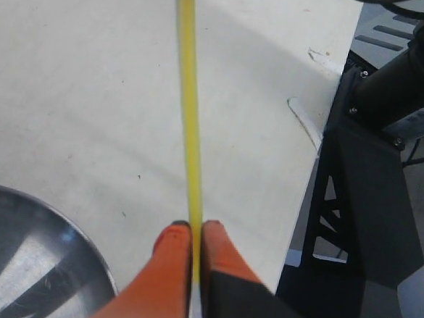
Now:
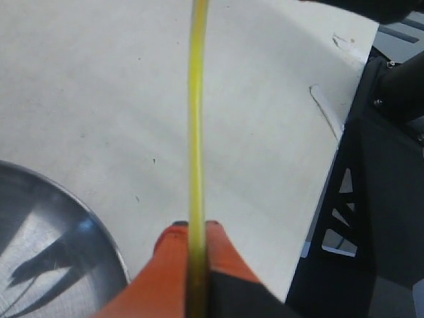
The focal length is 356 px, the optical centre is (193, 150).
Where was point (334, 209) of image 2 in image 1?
[321, 217]
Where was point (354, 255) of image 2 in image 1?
[345, 261]
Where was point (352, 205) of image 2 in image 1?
[337, 211]
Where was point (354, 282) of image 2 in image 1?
[344, 287]
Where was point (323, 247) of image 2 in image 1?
[314, 255]
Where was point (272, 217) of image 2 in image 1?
[256, 226]
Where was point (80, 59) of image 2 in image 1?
[65, 84]
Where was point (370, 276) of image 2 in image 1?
[359, 280]
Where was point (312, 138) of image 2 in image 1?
[292, 148]
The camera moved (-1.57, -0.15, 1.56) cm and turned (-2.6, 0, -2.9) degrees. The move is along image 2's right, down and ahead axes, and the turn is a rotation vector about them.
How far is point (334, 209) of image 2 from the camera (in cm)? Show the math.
Same point in image 1: (321, 217)
Lens distortion: small
Corrected for the turn = (321, 217) rotated by (2.6, 0, 2.9) degrees = (317, 207)
Disparity in x = 317 - 334 = -17 px
Pixels from centre = 317 - 193 = 124 px
Depth = (focal length * move right - pixels from centre * move ahead) / disparity = (356 * (-1.57) - 124 * 1.56) / (-17) = (-558.92 - 193.44) / (-17) = -752.36 / (-17) = 44.3 cm
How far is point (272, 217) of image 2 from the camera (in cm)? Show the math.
Same point in image 1: (256, 226)
Lens distortion: small
Corrected for the turn = (256, 226) rotated by (2.6, 0, 2.9) degrees = (252, 212)
Disparity in x = 252 - 272 = -20 px
Pixels from centre = 252 - 193 = 59 px
Depth = (focal length * move right - pixels from centre * move ahead) / disparity = (356 * (-1.57) - 59 * 1.56) / (-20) = (-558.92 - 92.04) / (-20) = -650.96 / (-20) = 32.5 cm
